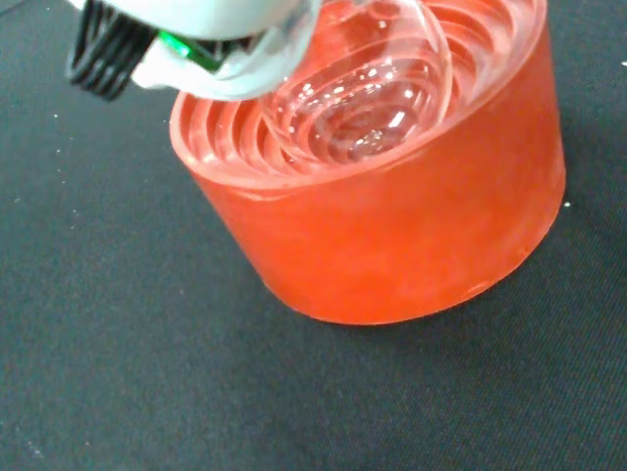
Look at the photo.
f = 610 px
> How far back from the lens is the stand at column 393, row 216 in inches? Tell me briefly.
Maybe 5.0 inches.
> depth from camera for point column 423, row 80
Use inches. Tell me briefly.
Depth: 6.1 inches.
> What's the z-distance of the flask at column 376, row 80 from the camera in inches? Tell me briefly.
Maybe 6.3 inches.
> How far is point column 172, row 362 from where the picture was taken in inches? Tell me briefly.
Maybe 6.8 inches.
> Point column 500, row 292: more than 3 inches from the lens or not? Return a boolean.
True
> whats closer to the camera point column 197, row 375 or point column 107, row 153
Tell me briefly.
Should be point column 197, row 375.
